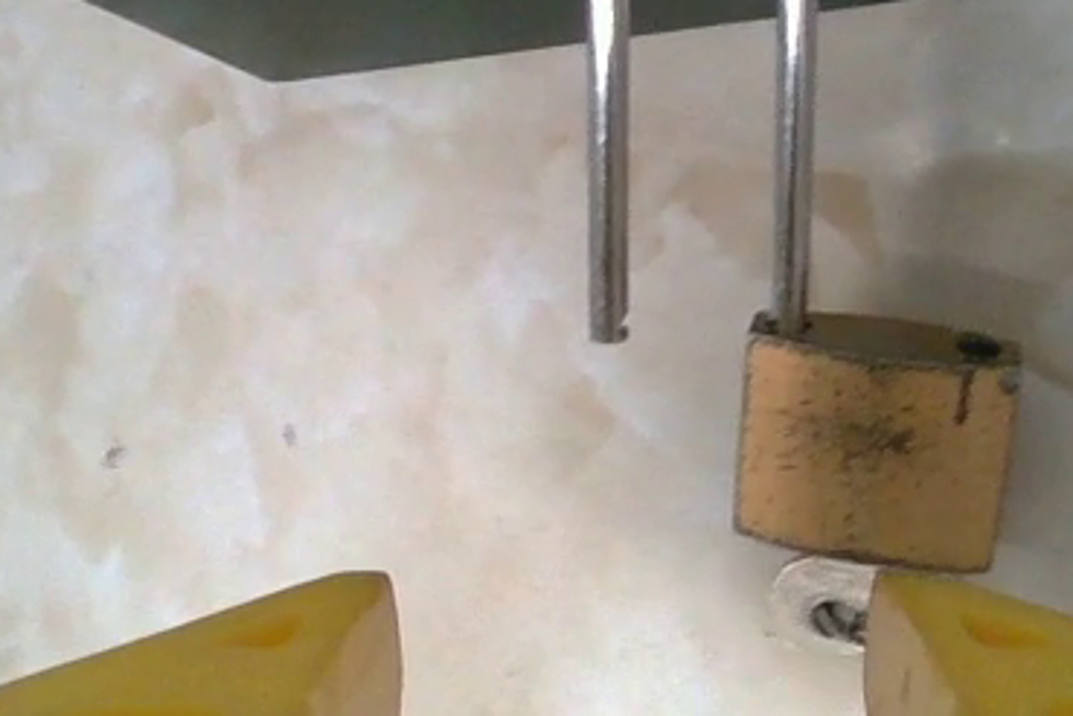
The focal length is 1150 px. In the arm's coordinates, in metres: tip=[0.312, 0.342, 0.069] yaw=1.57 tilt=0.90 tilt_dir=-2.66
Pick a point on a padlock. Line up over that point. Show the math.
Padlock: pixel (873, 417)
Where the gripper would land: (869, 608)
Gap right in the image ≈ 0.009 m
Gap up in the image ≈ 0.020 m
Image right, in the arm's axes = (cos(yaw), sin(yaw)) = (cos(1.57), sin(1.57)) = (0.001, 1.000)
Image up, in the arm's axes = (-sin(yaw), cos(yaw)) = (-1.000, 0.001)
Move = gap right × image right + gap up × image up = 0.009 × (0.001, 1.000) + 0.020 × (-1.000, 0.001) = (-0.020, 0.009) m
Goal = tip + move = (0.312, 0.342) + (-0.020, 0.009) = (0.292, 0.351) m
Length of the move = √((-0.020)² + 0.009²) = 0.022 m
Lined up before the move (within 0.02 m)? 0.022 ≥ 0.02, so no
